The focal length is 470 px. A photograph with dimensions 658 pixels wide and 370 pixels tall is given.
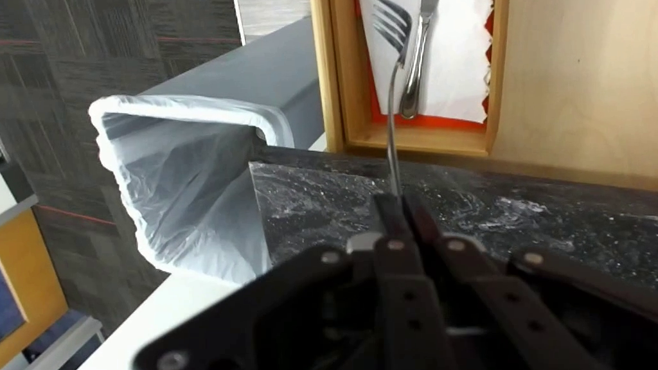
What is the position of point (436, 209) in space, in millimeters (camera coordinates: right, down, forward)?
(94, 22, 418)

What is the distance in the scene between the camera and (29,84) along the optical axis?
2.033 meters

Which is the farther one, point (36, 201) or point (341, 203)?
point (36, 201)

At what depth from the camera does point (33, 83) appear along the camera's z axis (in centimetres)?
201.6

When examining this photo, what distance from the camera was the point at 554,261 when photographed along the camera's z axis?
0.121 meters

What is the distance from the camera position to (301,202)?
0.481 m

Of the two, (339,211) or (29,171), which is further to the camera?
(29,171)

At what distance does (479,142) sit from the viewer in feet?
1.597

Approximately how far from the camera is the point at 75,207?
2.420 metres

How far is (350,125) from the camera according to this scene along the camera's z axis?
1.732 ft

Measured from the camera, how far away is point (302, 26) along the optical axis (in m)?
1.248

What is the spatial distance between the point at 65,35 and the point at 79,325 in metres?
2.119

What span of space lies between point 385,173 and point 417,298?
0.337 meters

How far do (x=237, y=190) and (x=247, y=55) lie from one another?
29.8 cm

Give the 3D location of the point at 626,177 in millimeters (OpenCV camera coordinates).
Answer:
(305, -8, 493)

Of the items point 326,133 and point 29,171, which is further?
point 29,171

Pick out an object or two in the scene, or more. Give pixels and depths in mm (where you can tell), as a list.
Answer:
- lined bin (190, 108): 709 mm
- silver fork (392, 95)

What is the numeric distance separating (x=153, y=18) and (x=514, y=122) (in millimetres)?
1437
